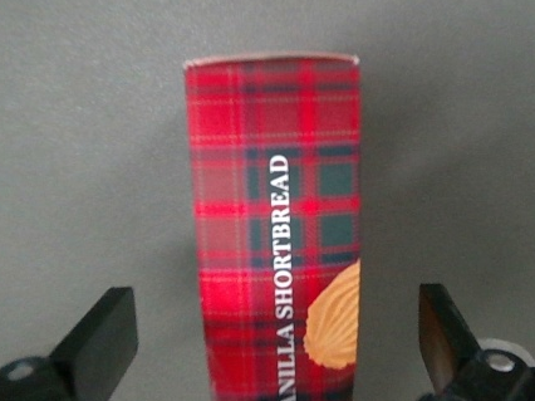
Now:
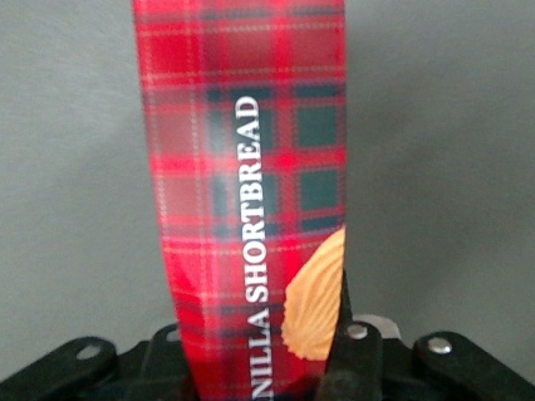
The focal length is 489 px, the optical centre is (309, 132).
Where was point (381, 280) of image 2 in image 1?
[385, 333]
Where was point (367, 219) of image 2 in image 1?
[370, 262]
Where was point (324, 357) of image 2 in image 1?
moved
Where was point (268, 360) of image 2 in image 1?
moved
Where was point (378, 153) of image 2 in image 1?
[385, 186]
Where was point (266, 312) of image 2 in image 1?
moved
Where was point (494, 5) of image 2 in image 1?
[523, 18]
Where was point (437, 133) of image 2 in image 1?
[454, 165]
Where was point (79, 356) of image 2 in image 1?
on the gripper
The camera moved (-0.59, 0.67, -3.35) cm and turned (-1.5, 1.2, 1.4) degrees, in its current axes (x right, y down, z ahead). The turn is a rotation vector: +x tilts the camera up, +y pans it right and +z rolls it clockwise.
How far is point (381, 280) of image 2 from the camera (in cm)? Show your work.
Same point in image 1: (385, 333)
Lens distortion: small
With the camera's turn undone = (385, 333) rotated by (1.5, -1.2, -1.4) degrees = (378, 316)
Disparity in y = 316 - 280 = 36 px
Pixels from centre = 316 - 132 = 184 px
Depth = (focal length * move down - pixels from centre * move ahead) / disparity = (489 * 0.67 - 184 * (-3.35)) / 36 = (327.63 - (-616.4)) / 36 = 944.03 / 36 = 26.2 cm
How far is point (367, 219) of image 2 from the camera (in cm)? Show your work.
Same point in image 1: (370, 262)
Lens distortion: small
With the camera's turn undone = (370, 262) rotated by (1.5, -1.2, -1.4) degrees = (362, 247)
Disparity in y = 247 - 219 = 28 px
Pixels from centre = 247 - 132 = 115 px
Depth = (focal length * move down - pixels from centre * move ahead) / disparity = (489 * 0.67 - 115 * (-3.35)) / 28 = (327.63 - (-385.25)) / 28 = 712.88 / 28 = 25.5 cm
